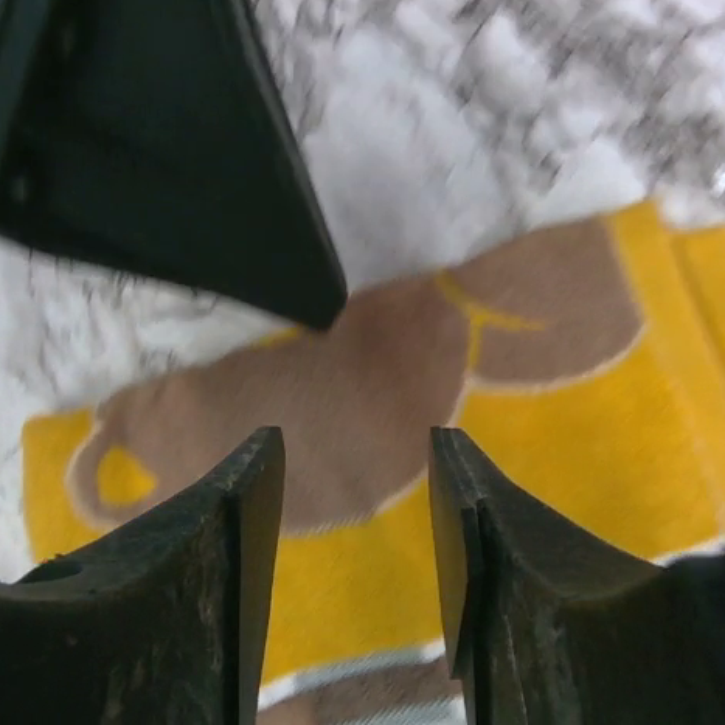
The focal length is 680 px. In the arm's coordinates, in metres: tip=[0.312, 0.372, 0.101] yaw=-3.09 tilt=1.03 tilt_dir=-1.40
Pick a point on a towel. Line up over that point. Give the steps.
Towel: pixel (587, 345)
Where the gripper would land: (404, 443)
Gap right in the picture ≈ 0.058 m
Gap up in the picture ≈ 0.030 m
Picture right, in the arm's axes = (cos(yaw), sin(yaw)) = (cos(-3.09), sin(-3.09)) = (-0.999, -0.052)
Picture up, in the arm's axes = (-sin(yaw), cos(yaw)) = (0.052, -0.999)
Move = gap right * picture right + gap up * picture up = 0.058 * (-0.999, -0.052) + 0.030 * (0.052, -0.999) = (-0.056, -0.033) m
Target = tip + move = (0.312, 0.372) + (-0.056, -0.033) = (0.256, 0.339) m
Distance to move = sqrt((-0.056)^2 + (-0.033)^2) = 0.065 m
Lined up before moving (within 0.02 m)? 0.065 >= 0.02, so no
